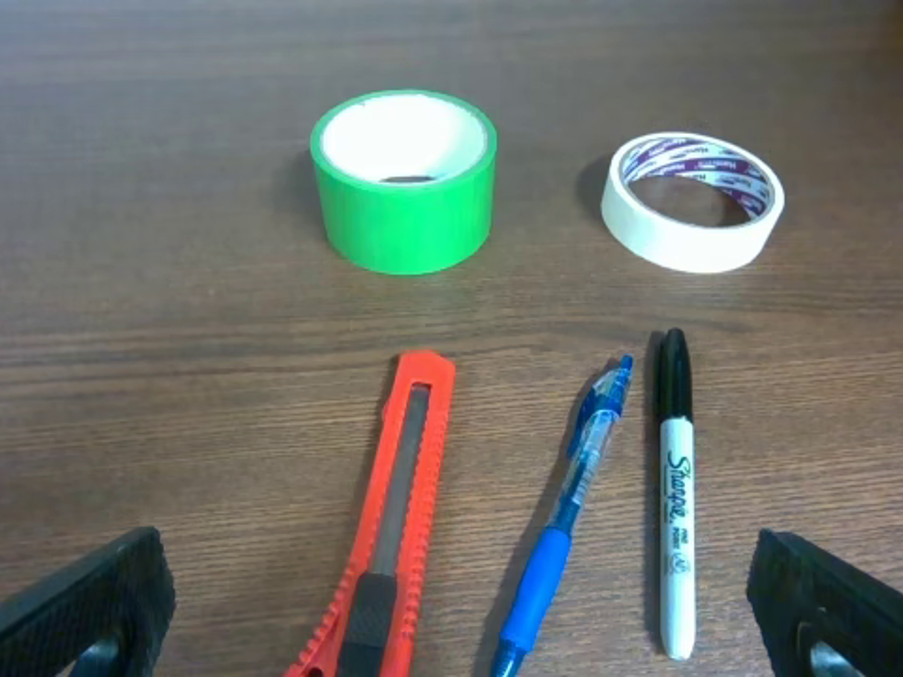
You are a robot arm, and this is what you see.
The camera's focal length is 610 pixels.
### A crop window is centered on the green tape roll. To re-center it on the black cap at <672, 405>, which way should it slide, left or right?
a) left
b) right
b

### Scanning the photo bottom row first and moving up, which gets encountered earlier, the green tape roll or the black cap at <672, 405>?
a) the green tape roll
b) the black cap
b

### If the black cap at <672, 405> were removed, would the number of items to the left of the gripper, from the camera's view, go down?
a) yes
b) no
b

### In OpenGL-style texture coordinates with v = 0 at the bottom of the image, which has the greater v, the green tape roll or the black cap at <672, 405>?
a) the green tape roll
b) the black cap
a

